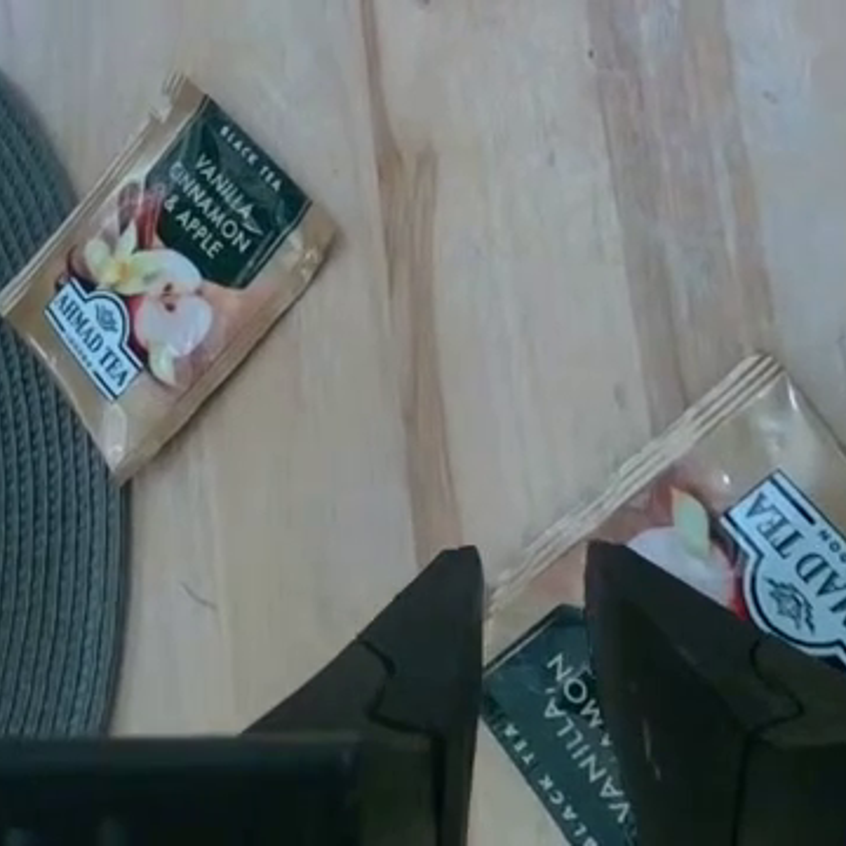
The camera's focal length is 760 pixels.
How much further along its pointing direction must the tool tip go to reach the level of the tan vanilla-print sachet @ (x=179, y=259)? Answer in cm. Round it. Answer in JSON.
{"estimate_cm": 8}
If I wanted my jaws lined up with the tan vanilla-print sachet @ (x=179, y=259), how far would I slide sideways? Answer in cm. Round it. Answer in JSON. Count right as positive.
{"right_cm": -7}
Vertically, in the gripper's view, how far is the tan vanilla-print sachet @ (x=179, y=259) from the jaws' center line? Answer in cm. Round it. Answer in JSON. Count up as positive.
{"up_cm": 3}
